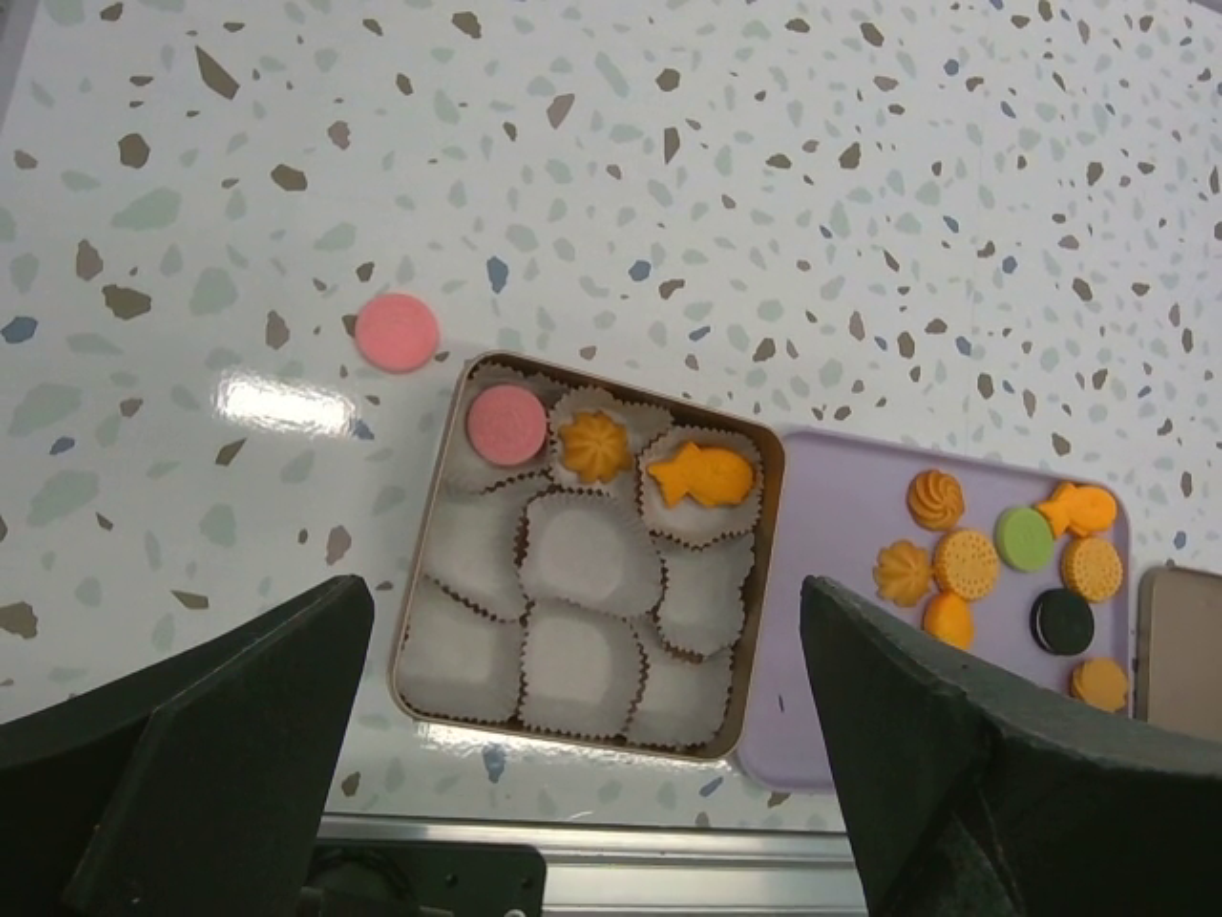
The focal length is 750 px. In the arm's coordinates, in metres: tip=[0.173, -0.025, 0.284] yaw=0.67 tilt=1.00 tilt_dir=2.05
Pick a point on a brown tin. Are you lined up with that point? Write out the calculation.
Brown tin: pixel (426, 574)
Spot straight below the gripper: (465, 572)
Offset right in the picture ≈ -0.020 m
Offset up in the picture ≈ -0.002 m
Picture right, in the arm's axes = (cos(yaw), sin(yaw)) = (cos(0.67), sin(0.67)) = (0.784, 0.621)
Picture up, in the arm's axes = (-sin(yaw), cos(yaw)) = (-0.621, 0.784)
Move = offset right · picture right + offset up · picture up = -0.020 · (0.784, 0.621) + (-0.002) · (-0.621, 0.784) = (-0.014, -0.014) m
New position = tip + move = (0.173, -0.025) + (-0.014, -0.014) = (0.159, -0.039) m
Distance to move = √((-0.014)² + (-0.014)²) = 0.01980 m
Lined up (within 0.02 m)? 0.01980 < 0.02, so yes
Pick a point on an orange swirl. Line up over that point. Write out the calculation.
Orange swirl: pixel (592, 446)
Spot straight below the gripper: (465, 572)
Offset right in the picture ≈ 0.069 m
Offset up in the picture ≈ 0.071 m
Picture right, in the arm's axes = (cos(yaw), sin(yaw)) = (cos(0.67), sin(0.67)) = (0.784, 0.621)
Picture up, in the arm's axes = (-sin(yaw), cos(yaw)) = (-0.621, 0.784)
Move = offset right · picture right + offset up · picture up = 0.069 · (0.784, 0.621) + 0.071 · (-0.621, 0.784) = (0.010, 0.099) m
New position = tip + move = (0.173, -0.025) + (0.010, 0.099) = (0.183, 0.074) m
Distance to move = √(0.010² + 0.099²) = 0.100 m
Lined up to begin with (within 0.02 m)? 0.100 ≥ 0.02, so no
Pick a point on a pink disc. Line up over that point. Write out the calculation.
Pink disc: pixel (506, 423)
Spot straight below the gripper: (465, 572)
Offset right in the picture ≈ 0.019 m
Offset up in the picture ≈ 0.080 m
Picture right, in the arm's axes = (cos(yaw), sin(yaw)) = (cos(0.67), sin(0.67)) = (0.784, 0.621)
Picture up, in the arm's axes = (-sin(yaw), cos(yaw)) = (-0.621, 0.784)
Move = offset right · picture right + offset up · picture up = 0.019 · (0.784, 0.621) + 0.080 · (-0.621, 0.784) = (-0.035, 0.075) m
New position = tip + move = (0.173, -0.025) + (-0.035, 0.075) = (0.138, 0.050) m
Distance to move = √((-0.035)² + 0.075²) = 0.083 m
Lined up to begin with (within 0.02 m)? 0.083 ≥ 0.02, so no
